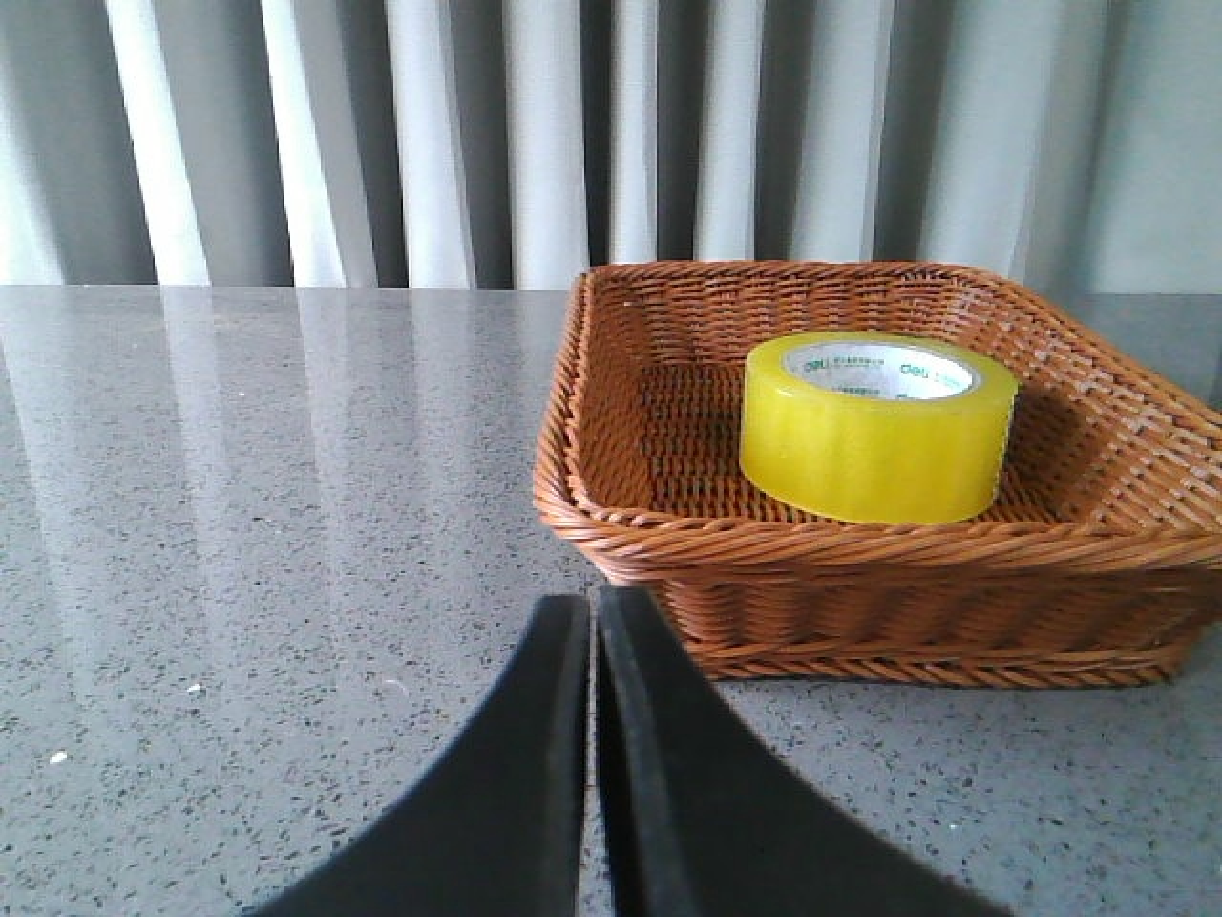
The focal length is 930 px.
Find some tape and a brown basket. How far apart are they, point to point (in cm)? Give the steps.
Tape: at (867, 425), depth ≈ 35.4 cm
Brown basket: at (1083, 581), depth ≈ 25.9 cm
Difference in the image plane ≈ 5.4 cm
Depth difference = 35.4 - 25.9 = 9.5 cm
Distance = √(difference in the image plane² + depth difference²) = √(5.4² + 9.5²) = 10.9 cm
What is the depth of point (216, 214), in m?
0.754
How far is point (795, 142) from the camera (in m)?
0.737
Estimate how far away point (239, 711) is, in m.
0.291
